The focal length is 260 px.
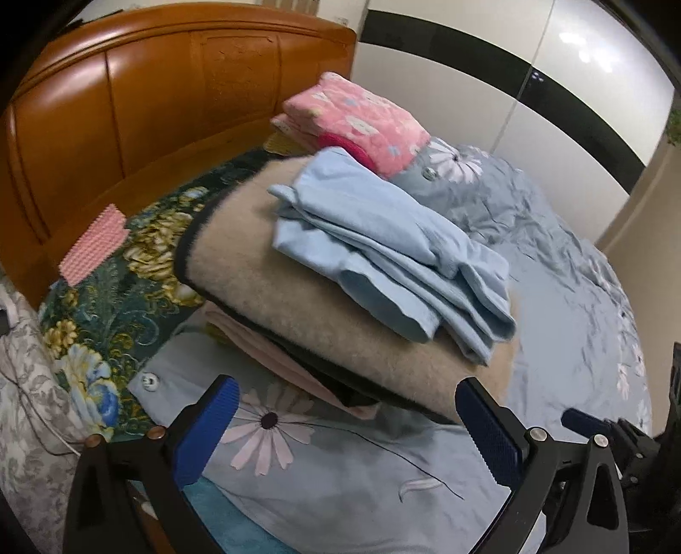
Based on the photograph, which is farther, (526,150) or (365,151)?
(526,150)

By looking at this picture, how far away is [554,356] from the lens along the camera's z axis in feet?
1.636

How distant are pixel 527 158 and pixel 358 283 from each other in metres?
1.761

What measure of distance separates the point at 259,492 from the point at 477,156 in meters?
1.018

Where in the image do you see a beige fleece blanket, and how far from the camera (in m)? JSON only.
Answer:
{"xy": [273, 272], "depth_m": 0.199}

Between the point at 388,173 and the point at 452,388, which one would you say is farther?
the point at 388,173

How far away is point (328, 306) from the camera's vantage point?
0.643 ft

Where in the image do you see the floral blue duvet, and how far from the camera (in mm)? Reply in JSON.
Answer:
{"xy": [340, 476], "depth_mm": 318}

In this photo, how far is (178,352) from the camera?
0.365 metres

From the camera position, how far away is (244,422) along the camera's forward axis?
33.2 cm

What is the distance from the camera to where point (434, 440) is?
0.362 meters

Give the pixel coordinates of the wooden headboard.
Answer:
[127, 111]

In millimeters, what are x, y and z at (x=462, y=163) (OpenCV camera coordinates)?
(312, -361, 576)

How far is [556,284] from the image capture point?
662mm

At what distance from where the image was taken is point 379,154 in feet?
1.696

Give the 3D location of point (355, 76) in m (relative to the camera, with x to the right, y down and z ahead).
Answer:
(0.075, -1.507, 1.297)

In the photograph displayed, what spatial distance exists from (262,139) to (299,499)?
1134 mm

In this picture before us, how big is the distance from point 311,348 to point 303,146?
1.953 feet

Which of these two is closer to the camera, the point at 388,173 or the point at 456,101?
the point at 388,173

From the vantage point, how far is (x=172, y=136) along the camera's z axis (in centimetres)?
52.4
